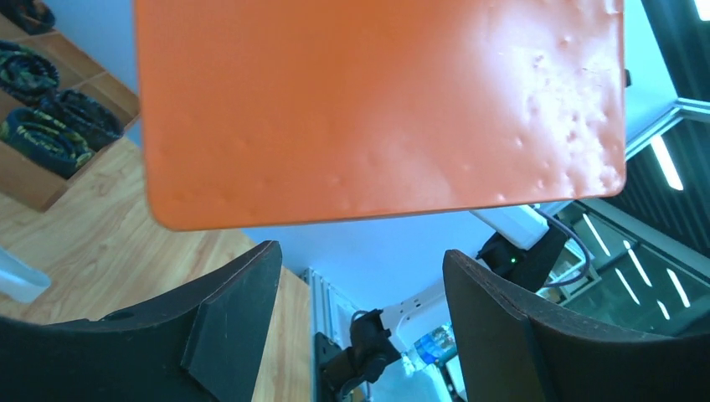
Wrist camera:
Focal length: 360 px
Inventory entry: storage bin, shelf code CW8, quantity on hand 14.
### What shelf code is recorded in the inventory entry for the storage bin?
The recorded shelf code is CW8.

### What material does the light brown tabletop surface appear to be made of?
The tabletop surface appears to be made of wood.

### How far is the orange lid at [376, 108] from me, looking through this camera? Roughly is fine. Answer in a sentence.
From the viewpoint of this photo, the orange lid at [376, 108] is 172 mm away.

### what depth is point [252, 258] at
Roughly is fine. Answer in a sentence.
Point [252, 258] sits 119 mm from the camera.

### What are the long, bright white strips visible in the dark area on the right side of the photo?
They appear to be lights.

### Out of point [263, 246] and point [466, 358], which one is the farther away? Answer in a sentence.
Out of point [263, 246] and point [466, 358], the one further from the camera is point [263, 246].

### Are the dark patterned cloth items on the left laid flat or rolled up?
The dark patterned cloth items are rolled up.

